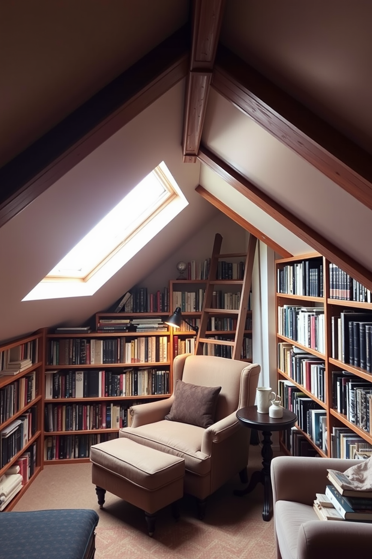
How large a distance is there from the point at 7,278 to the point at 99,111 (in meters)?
1.05

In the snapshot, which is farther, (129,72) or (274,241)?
(274,241)

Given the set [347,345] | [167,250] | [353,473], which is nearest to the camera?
[353,473]

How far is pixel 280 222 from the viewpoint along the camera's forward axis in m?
2.45

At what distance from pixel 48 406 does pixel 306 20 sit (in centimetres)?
366

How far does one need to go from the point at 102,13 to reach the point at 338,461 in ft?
7.10

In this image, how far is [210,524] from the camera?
2.65 m

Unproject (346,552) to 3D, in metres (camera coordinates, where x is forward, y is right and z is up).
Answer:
(1.45, 0.59, -1.00)

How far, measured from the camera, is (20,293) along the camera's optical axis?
7.51 ft

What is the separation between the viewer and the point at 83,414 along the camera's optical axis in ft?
12.4

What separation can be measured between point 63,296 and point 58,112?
1848 mm

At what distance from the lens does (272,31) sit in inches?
44.5

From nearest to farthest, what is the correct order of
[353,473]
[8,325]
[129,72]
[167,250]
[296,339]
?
[129,72]
[353,473]
[8,325]
[296,339]
[167,250]

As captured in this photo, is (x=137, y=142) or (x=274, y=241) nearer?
(x=137, y=142)

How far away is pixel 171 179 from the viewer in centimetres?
288

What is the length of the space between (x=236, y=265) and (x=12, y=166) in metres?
3.06

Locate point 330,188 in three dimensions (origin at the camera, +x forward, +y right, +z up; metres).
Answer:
(1.69, 0.62, 0.39)

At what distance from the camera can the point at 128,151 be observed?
187 centimetres

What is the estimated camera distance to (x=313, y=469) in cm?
203

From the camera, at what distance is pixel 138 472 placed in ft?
8.29

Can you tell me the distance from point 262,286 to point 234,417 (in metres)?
1.37

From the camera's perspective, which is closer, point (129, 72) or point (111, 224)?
point (129, 72)

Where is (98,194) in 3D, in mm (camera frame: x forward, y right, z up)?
(2020, -450, 437)
